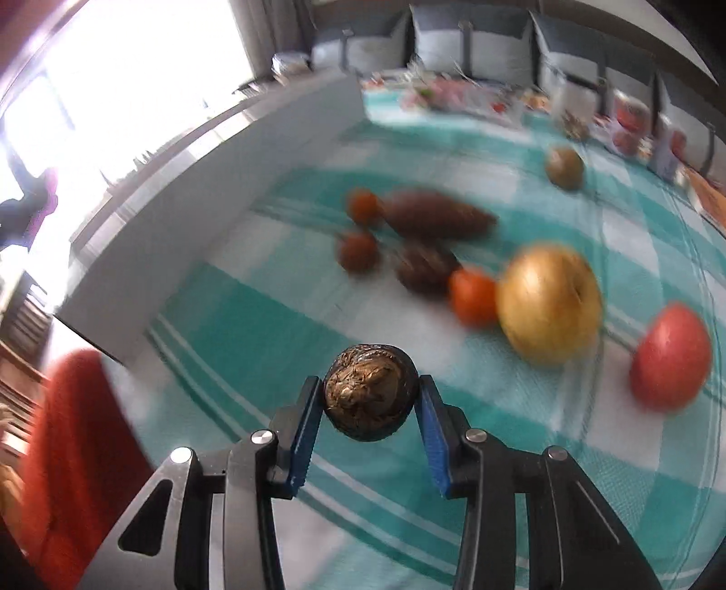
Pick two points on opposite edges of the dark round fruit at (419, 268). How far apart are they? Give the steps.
Actual size ~ 3.6 cm
Endpoints: (394, 264), (451, 274)
Size in the image = sqrt((451 - 394)**2 + (274 - 264)**2) = 58 px
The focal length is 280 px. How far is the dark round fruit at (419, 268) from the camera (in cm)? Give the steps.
Distance from the camera = focal length * actual size / size in the image = 280 * 3.6 / 58 = 17.4 cm
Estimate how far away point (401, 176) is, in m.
0.267
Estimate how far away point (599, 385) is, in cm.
12.3
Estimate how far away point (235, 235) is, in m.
0.263
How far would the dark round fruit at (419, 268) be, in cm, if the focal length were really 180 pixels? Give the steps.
Distance from the camera = focal length * actual size / size in the image = 180 * 3.6 / 58 = 11.2 cm
